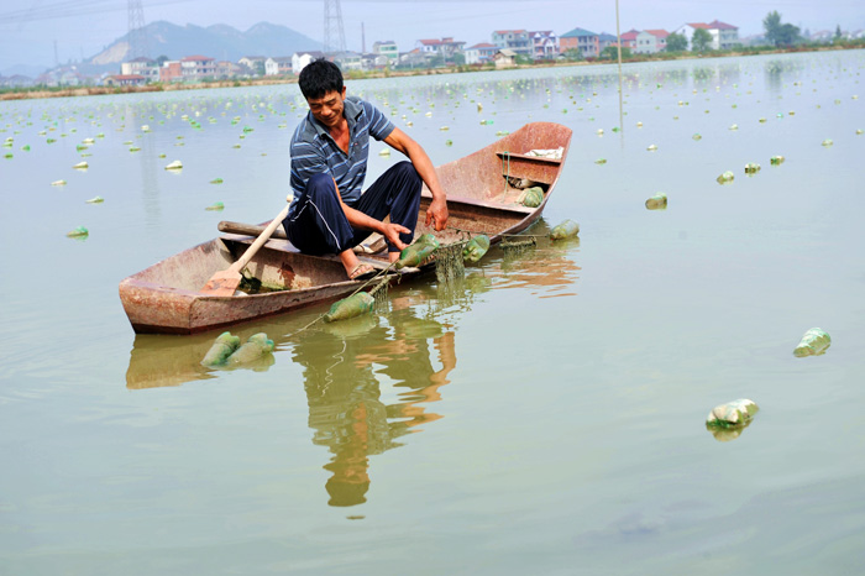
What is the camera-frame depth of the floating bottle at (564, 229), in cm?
728.9
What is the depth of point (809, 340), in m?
4.148
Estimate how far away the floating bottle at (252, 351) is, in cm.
471.9
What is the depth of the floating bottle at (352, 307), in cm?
534.4
